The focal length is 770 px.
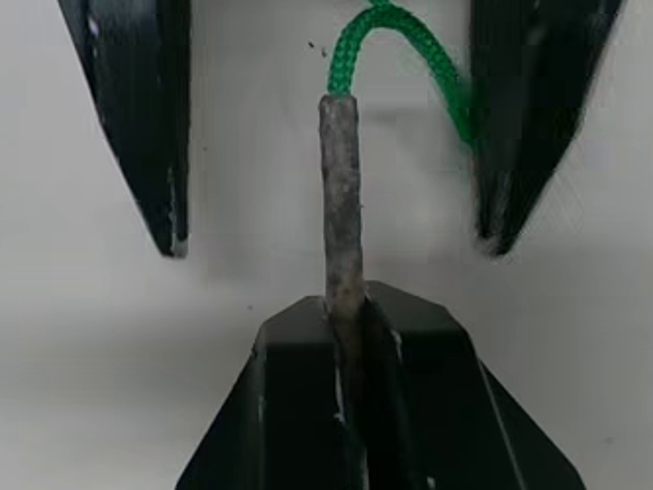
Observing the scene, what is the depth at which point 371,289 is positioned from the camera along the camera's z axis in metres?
0.097

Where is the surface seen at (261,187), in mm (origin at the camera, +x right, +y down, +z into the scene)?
(-11, -9, 125)

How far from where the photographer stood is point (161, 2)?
0.272 feet

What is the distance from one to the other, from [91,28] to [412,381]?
0.051 metres

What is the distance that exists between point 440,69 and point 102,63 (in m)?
0.059

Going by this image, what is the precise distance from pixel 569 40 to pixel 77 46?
0.183 ft

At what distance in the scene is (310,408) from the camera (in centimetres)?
6.9

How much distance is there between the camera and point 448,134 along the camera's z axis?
0.125m

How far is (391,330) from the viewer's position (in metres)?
0.082

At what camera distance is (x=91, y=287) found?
0.122m

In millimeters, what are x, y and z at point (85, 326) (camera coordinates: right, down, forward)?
(-39, 13, 122)

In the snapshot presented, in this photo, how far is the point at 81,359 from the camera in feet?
0.396

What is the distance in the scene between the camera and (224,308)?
0.122 meters

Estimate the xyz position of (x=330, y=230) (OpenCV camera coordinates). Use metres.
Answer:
(0.000, -0.002, 0.098)

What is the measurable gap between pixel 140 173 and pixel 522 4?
0.049m

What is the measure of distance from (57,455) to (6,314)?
24 millimetres

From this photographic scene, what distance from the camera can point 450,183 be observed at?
12.4 cm
